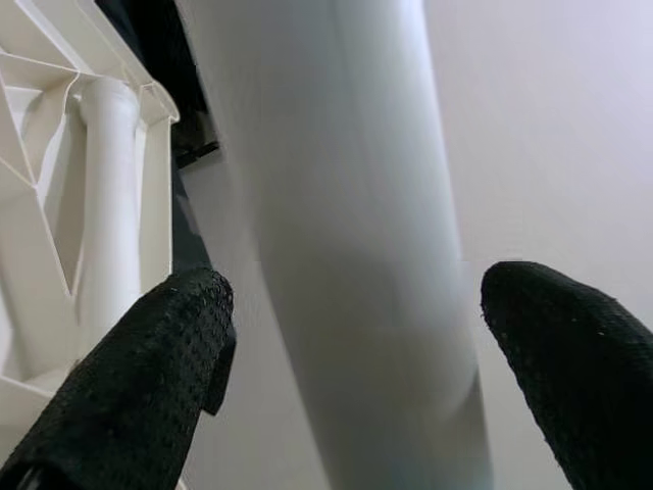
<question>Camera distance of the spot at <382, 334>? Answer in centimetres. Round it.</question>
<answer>Along the camera's viewing axis, the spot at <382, 334> is 8 centimetres out.</answer>
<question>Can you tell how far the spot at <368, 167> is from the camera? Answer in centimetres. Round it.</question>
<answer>The range from the camera to the spot at <368, 167> is 8 centimetres.</answer>
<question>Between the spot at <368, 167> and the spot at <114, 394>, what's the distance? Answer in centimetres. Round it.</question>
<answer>distance from the spot at <368, 167> to the spot at <114, 394> is roughly 5 centimetres</answer>
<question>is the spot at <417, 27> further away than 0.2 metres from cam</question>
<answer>no</answer>
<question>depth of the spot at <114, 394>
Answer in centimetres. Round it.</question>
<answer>The distance between the lens and the spot at <114, 394> is 6 centimetres.</answer>
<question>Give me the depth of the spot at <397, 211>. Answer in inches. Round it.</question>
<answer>From the viewpoint of this photo, the spot at <397, 211> is 3 inches away.</answer>
